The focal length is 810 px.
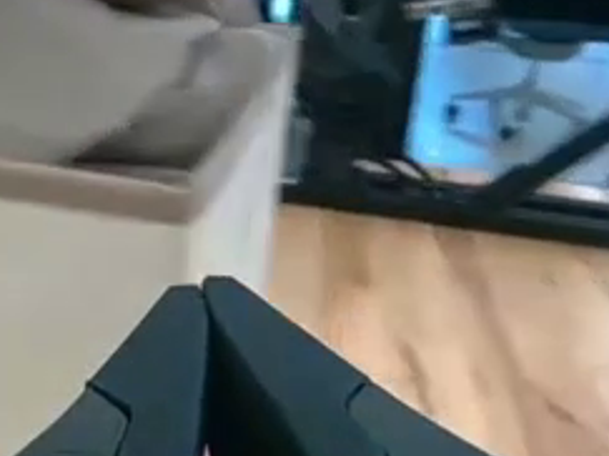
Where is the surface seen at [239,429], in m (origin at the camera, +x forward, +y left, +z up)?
(0.089, 0.007, -0.022)

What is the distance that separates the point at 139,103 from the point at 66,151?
0.116 ft

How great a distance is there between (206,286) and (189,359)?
2.3 cm

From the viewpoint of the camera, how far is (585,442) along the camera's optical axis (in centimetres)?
52.8

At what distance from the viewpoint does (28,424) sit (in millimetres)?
235

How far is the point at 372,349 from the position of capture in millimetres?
585

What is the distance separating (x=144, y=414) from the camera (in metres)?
0.07

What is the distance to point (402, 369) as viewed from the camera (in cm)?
57.1

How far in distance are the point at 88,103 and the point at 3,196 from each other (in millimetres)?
63

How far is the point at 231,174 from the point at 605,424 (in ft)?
1.29

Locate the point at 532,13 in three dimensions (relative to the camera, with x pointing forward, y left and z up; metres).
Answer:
(0.593, -0.153, 0.149)

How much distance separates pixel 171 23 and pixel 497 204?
58.4 centimetres

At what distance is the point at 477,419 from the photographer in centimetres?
52.9

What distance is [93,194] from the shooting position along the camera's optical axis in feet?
0.68

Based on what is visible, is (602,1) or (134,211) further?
(602,1)

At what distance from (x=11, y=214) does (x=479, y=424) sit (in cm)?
38.2

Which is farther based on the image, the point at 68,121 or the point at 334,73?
the point at 334,73

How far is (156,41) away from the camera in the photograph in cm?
29.3

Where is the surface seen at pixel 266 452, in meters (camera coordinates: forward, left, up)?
(0.081, 0.004, -0.022)

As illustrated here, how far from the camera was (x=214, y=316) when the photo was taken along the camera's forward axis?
3.68 inches

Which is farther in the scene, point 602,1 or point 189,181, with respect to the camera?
point 602,1
